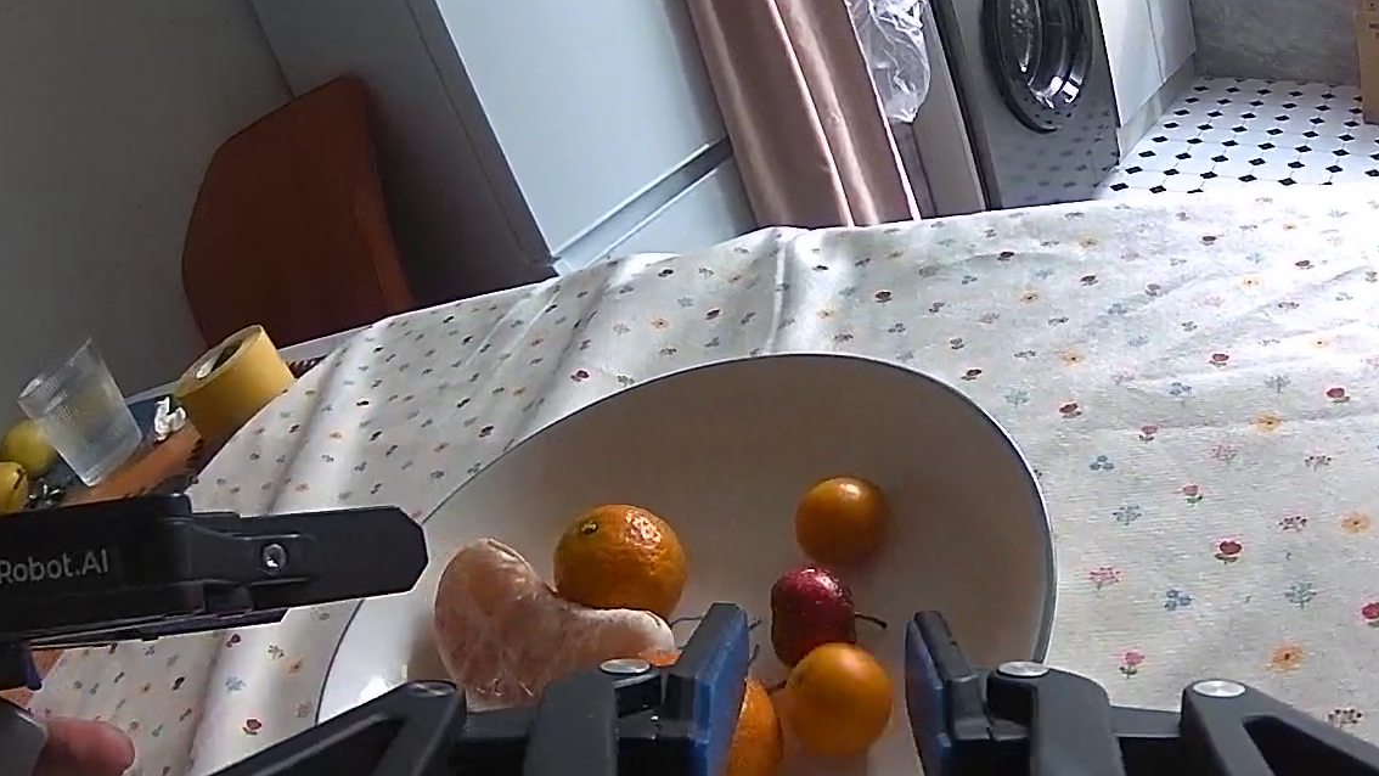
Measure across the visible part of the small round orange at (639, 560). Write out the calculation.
Physical span ≈ 3.8 cm
Opposite edges: (556, 548), (686, 568)
Span in the image = √((686 - 556)² + (568 - 548)²) = 132 px
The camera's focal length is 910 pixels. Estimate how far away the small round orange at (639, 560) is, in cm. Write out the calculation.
Depth = focal length × physical span / span in the image = 910 × 3.8 / 132 = 26.2 cm
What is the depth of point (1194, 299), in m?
0.33
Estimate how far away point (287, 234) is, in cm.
105.8
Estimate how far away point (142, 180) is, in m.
1.05
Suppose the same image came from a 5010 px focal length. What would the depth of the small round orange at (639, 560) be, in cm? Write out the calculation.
Depth = focal length × physical span / span in the image = 5010 × 3.8 / 132 = 144.2 cm
